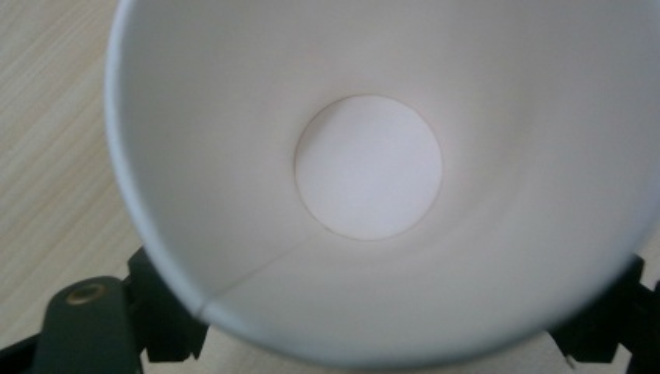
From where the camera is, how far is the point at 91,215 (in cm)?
14.4

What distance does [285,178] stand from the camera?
12.3 cm

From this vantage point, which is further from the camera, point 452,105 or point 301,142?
point 301,142

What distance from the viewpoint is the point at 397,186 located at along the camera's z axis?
0.14 meters

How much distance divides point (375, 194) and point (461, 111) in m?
0.05

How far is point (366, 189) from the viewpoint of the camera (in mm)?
139

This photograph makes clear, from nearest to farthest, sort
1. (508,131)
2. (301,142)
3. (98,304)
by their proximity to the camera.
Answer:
(98,304)
(508,131)
(301,142)

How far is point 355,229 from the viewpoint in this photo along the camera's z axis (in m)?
0.14

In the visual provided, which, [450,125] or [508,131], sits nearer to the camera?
[508,131]

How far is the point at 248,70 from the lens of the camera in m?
0.10

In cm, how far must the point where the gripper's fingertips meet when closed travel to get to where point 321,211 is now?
3.0

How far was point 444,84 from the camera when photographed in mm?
115

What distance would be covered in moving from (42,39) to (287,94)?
0.13 m

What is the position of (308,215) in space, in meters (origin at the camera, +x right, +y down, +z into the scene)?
(-0.008, 0.012, 0.136)

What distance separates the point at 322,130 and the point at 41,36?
139 millimetres

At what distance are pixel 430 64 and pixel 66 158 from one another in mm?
158

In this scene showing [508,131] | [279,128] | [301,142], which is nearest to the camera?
[508,131]

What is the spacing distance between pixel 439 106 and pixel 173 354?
0.11 m

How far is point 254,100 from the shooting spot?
102 mm

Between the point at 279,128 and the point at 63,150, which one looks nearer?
the point at 279,128

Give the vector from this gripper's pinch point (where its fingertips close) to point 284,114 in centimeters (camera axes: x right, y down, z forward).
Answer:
(-2.6, -3.2, 0.5)

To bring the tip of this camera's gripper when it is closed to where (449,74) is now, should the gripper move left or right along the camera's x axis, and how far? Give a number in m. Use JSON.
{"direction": "right", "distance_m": 0.030}

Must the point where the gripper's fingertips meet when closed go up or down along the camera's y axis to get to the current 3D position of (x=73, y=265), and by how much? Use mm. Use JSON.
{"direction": "down", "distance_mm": 27}

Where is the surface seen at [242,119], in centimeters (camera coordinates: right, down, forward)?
(-2.5, -2.0, 9.9)

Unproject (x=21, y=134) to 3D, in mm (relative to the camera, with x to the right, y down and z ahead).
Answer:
(-137, -23, 149)

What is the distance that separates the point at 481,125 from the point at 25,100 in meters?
0.19

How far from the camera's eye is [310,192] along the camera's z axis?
0.14m
